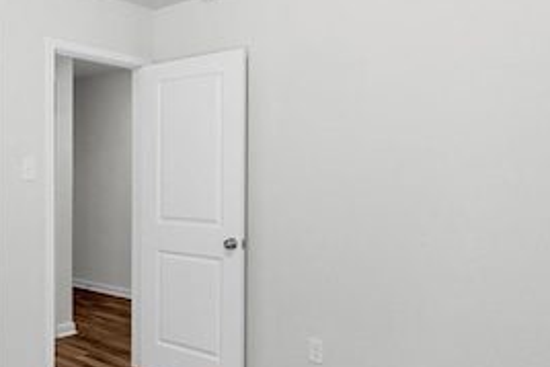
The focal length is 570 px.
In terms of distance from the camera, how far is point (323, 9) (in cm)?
309

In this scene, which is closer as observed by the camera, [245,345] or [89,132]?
[245,345]

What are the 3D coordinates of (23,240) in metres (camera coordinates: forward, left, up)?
(2.97, 1.39, -0.32)

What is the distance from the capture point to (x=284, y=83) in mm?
3232

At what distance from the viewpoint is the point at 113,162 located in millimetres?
6159

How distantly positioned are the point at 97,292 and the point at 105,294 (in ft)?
0.55

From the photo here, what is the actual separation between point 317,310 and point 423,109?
1.18 metres

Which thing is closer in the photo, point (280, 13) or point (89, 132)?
point (280, 13)

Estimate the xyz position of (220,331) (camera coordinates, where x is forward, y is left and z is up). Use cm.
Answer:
(335, 34, -87)

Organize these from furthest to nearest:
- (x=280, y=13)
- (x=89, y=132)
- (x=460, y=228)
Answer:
(x=89, y=132)
(x=280, y=13)
(x=460, y=228)

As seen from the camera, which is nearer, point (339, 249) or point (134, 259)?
point (339, 249)

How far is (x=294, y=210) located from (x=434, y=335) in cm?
93

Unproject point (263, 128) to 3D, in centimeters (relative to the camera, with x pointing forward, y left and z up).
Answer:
(331, 9, 32)

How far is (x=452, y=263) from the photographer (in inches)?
108

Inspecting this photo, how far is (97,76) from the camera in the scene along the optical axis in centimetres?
624

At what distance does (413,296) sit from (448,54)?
44.9 inches

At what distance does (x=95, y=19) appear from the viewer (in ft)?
11.1

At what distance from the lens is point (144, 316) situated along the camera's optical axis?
3.69 metres

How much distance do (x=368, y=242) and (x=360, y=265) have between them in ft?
0.42

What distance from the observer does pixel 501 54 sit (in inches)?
103

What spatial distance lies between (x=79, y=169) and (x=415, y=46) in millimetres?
4760

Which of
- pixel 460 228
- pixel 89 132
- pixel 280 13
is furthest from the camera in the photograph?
pixel 89 132

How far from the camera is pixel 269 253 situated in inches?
130
